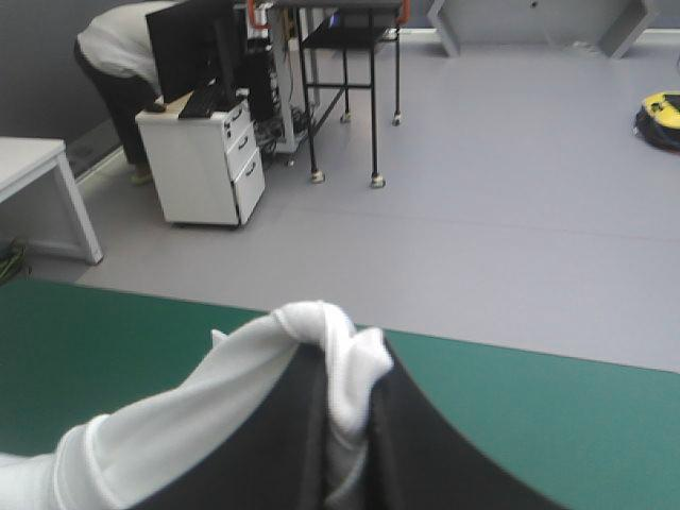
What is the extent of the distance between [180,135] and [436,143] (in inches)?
65.42

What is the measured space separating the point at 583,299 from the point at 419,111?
83.83 inches

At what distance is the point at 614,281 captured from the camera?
2.151 meters

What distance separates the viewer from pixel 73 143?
3.239m

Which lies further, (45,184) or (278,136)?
(278,136)

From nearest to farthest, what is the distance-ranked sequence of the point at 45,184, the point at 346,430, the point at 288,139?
the point at 346,430 → the point at 45,184 → the point at 288,139

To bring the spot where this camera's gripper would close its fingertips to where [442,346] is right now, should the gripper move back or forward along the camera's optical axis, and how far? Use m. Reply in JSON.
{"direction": "forward", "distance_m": 0.721}

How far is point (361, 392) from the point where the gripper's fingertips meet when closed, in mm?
30

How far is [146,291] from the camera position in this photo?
225.4 centimetres

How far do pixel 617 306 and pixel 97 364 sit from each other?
1871 mm

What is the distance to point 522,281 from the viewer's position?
217.3 cm

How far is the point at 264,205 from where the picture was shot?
9.238 ft

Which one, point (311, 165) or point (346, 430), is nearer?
point (346, 430)

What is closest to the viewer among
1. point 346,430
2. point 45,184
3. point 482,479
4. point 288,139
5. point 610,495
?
point 482,479

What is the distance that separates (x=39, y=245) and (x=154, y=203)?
0.607 m

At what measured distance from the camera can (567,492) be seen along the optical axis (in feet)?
2.079

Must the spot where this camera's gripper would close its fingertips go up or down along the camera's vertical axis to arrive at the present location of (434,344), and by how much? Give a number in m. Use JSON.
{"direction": "down", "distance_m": 0.153}

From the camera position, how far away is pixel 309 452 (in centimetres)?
7.3

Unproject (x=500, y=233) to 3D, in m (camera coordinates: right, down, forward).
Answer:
(0.761, 0.014, 2.472)

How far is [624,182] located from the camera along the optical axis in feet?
9.292

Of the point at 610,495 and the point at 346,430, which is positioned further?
the point at 610,495

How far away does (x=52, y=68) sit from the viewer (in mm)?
2979

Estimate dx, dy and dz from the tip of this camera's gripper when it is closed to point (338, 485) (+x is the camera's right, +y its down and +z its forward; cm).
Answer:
(-0.1, 1.3, -2.9)

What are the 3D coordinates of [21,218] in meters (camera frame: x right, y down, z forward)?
(-1.461, -0.055, 2.442)

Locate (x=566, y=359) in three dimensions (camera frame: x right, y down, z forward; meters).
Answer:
(0.349, 0.198, 0.811)

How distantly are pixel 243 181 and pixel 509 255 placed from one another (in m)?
1.307

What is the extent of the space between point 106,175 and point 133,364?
2.658 meters
